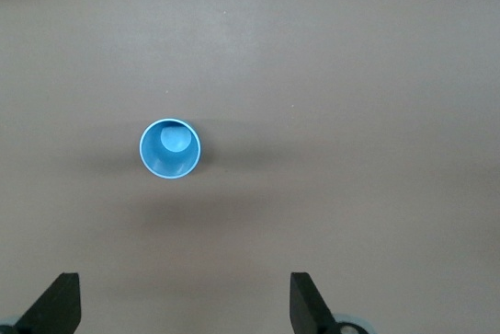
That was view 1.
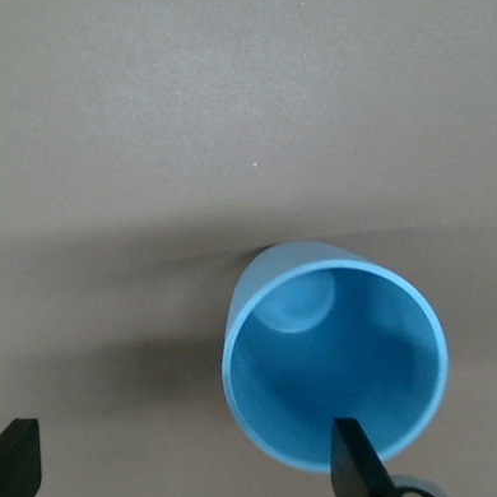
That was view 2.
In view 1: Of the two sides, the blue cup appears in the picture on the left.
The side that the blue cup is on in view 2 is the right.
